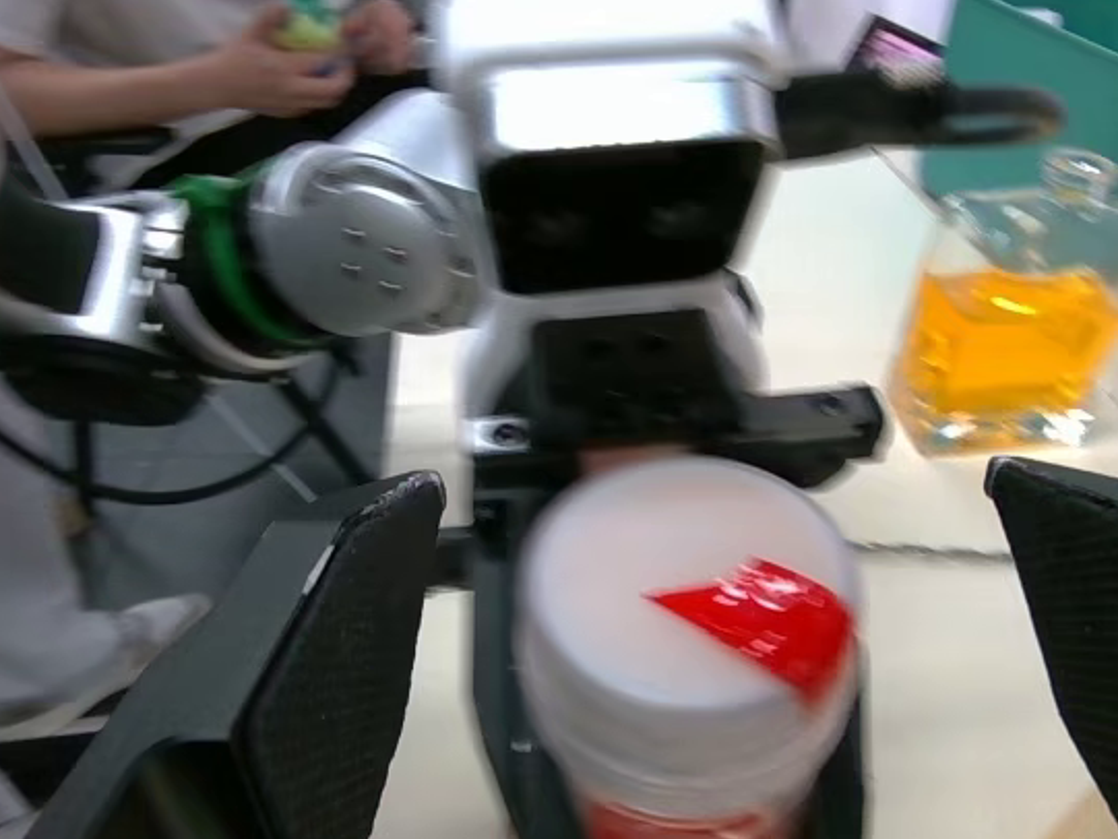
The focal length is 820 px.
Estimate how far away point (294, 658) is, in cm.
6.3
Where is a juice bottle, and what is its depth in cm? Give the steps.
Pixel: (1036, 277)
Edges: (946, 452), (1098, 158)
Size in pixels = √((1098 - 946)² + (452 - 158)²) = 331 px
True size ≈ 14.5 cm
Depth = focal length × true size / size in pixels = 820 × 14.5 / 331 = 35.9 cm
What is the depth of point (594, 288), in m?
0.14
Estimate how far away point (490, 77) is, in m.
0.10
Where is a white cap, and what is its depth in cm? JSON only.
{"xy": [664, 726], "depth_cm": 7.6}
